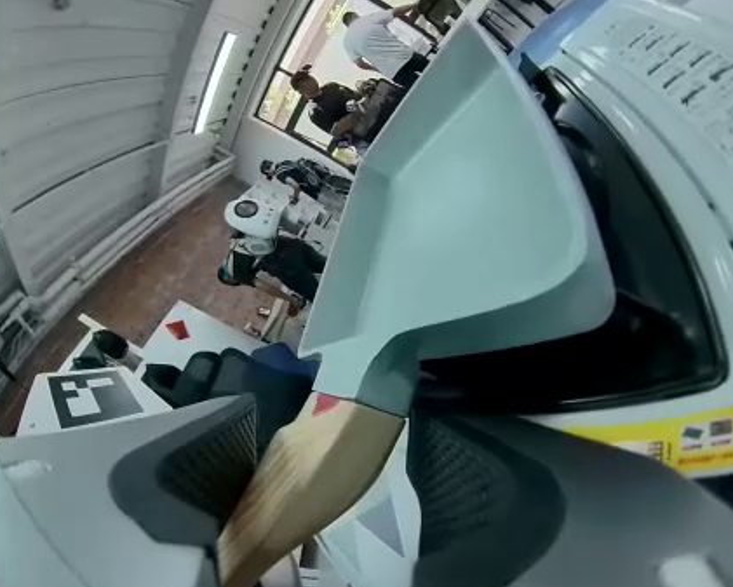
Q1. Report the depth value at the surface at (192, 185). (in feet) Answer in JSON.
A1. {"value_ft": 9.9}

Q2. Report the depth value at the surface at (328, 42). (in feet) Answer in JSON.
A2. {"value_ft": 9.5}

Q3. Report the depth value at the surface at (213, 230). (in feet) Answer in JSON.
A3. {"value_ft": 10.6}

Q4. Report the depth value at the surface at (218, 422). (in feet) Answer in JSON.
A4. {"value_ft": 0.2}

